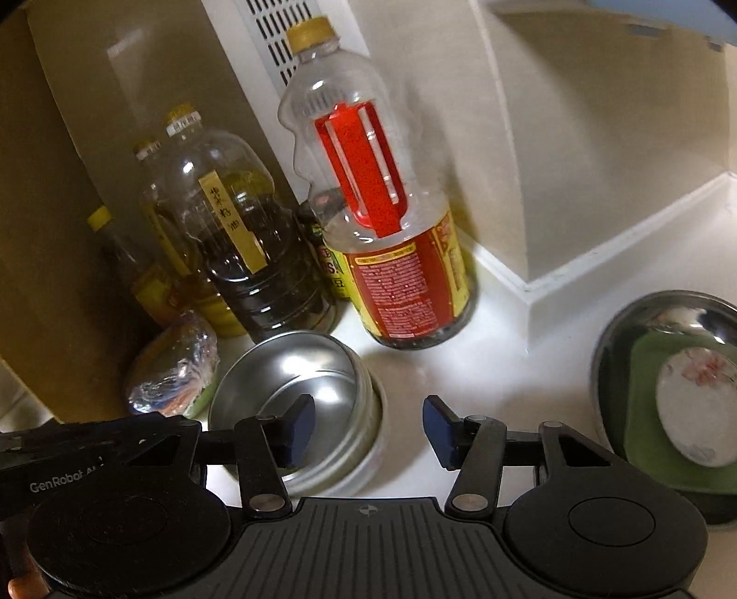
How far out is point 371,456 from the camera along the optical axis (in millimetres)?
190

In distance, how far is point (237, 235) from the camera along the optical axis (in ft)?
0.951

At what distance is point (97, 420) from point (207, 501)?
1.223 feet

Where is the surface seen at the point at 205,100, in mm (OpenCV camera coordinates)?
(-205, -256, 353)

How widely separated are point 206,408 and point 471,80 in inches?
16.24

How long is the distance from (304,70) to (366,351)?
266 mm

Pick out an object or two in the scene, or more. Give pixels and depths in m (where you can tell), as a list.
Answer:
- small white flowered dish (698,407)
- green plate (647,440): 0.169 m
- steel basin (647,319): 0.224 m

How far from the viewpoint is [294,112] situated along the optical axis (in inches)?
8.61

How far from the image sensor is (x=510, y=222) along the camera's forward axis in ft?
0.809

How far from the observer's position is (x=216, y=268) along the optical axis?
32.5 cm

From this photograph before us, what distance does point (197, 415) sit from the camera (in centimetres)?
35.0

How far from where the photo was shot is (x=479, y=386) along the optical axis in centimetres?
27.6

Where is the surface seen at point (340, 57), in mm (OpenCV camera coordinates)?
(-19, -170, 199)

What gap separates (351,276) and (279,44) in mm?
277

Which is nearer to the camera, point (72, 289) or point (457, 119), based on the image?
point (457, 119)

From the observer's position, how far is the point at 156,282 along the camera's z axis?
396 millimetres

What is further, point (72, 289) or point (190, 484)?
point (72, 289)

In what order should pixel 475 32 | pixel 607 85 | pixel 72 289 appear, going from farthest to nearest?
pixel 72 289
pixel 607 85
pixel 475 32
